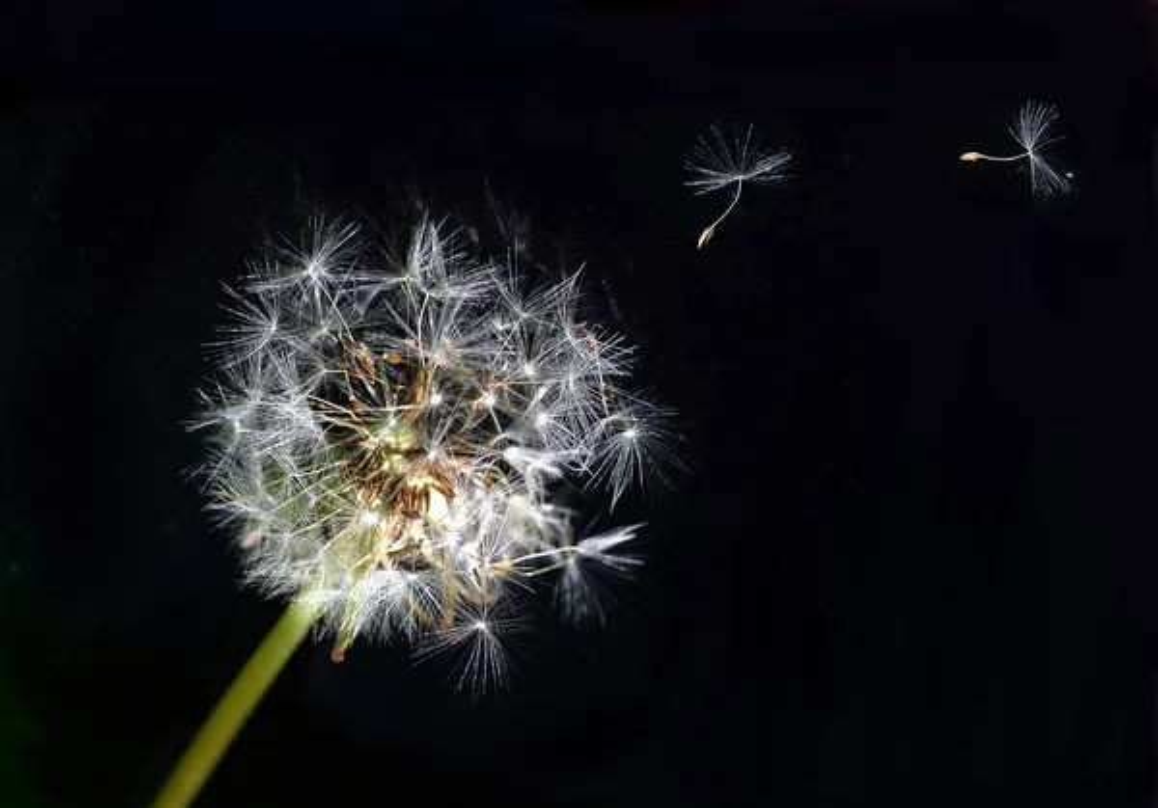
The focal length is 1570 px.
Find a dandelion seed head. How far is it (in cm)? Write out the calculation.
Position in the image: (419, 438)
Endpoints: (222, 330), (628, 565)
Size in pixels = √((628 - 222)² + (565 - 330)²) = 469 px
Actual size ≈ 4.3 cm
Depth = focal length · actual size / size in pixels = 1570 · 4.3 / 469 = 14.4 cm
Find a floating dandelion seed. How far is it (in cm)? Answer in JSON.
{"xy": [732, 168], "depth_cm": 15.1}
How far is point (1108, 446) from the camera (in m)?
0.156
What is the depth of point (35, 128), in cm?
15.2
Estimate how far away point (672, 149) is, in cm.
15.1
